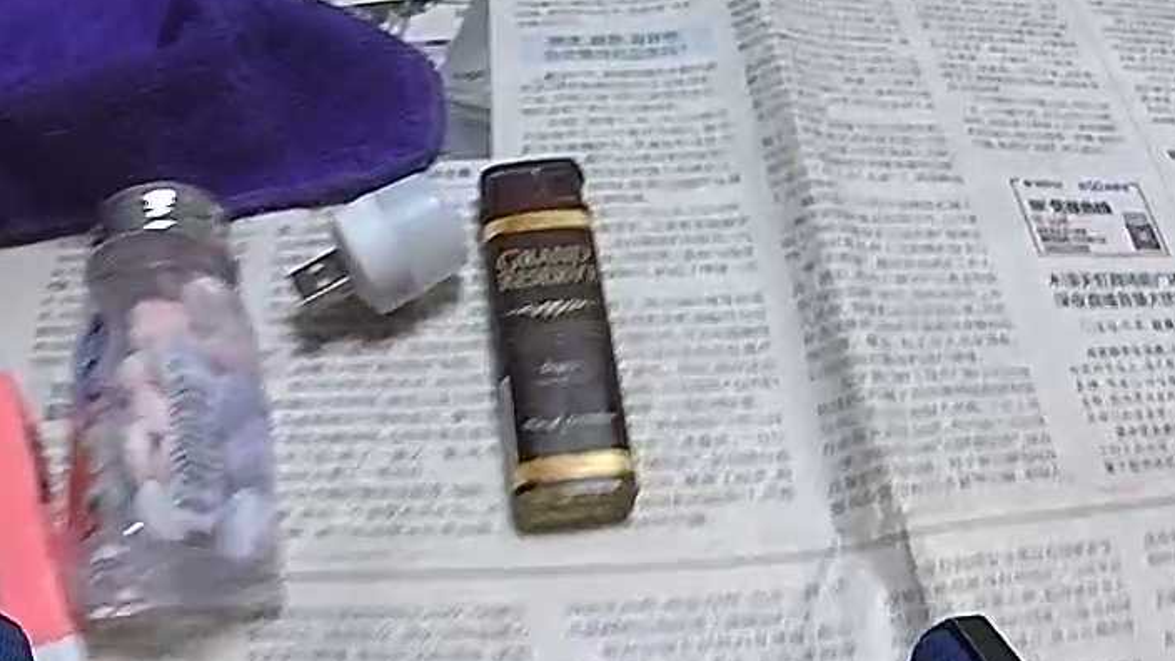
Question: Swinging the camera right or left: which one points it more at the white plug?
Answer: left

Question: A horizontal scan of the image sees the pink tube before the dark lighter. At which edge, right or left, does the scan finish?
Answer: right

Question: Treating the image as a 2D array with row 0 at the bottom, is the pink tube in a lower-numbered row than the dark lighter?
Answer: yes

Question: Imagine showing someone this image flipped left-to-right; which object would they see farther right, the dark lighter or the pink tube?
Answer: the pink tube

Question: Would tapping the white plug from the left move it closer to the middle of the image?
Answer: yes

